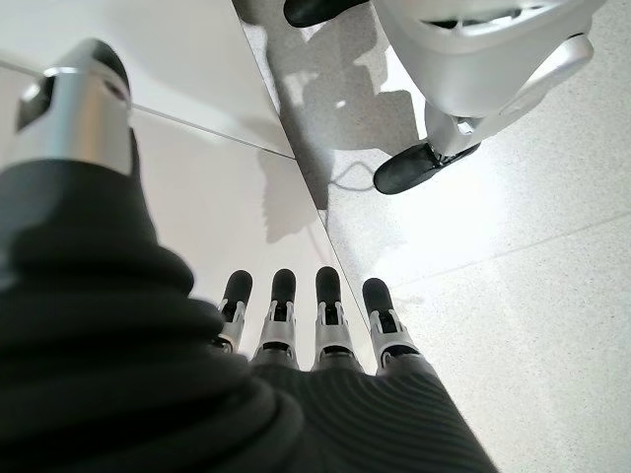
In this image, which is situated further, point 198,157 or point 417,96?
point 417,96

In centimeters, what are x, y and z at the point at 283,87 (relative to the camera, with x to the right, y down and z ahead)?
(-2.2, -25.0, 59.7)

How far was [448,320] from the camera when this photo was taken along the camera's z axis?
0.577m

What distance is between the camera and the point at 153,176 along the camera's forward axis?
0.619ft

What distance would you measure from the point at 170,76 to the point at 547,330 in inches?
26.64

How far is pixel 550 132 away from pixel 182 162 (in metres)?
0.575

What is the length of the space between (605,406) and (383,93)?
65.5 cm

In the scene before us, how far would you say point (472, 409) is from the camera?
58.2 centimetres

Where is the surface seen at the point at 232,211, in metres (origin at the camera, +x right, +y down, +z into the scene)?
(-0.053, -0.005, 0.263)

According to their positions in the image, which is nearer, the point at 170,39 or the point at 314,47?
the point at 170,39

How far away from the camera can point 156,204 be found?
0.598 feet

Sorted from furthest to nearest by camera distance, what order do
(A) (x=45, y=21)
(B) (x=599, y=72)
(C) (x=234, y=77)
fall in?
(B) (x=599, y=72)
(C) (x=234, y=77)
(A) (x=45, y=21)

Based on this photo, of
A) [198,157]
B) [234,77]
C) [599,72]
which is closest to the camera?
[198,157]

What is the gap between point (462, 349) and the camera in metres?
0.576

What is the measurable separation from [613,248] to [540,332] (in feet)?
0.574

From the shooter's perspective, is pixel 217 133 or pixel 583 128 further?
pixel 583 128

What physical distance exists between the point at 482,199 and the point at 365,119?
0.806 ft

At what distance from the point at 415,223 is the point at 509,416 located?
0.382m

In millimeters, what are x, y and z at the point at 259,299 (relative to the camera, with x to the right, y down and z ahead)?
(-28, 66, 250)

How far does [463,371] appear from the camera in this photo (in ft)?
1.900

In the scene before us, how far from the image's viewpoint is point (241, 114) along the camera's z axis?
0.371m

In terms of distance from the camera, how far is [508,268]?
1.788 feet

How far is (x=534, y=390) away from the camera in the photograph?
0.557 m
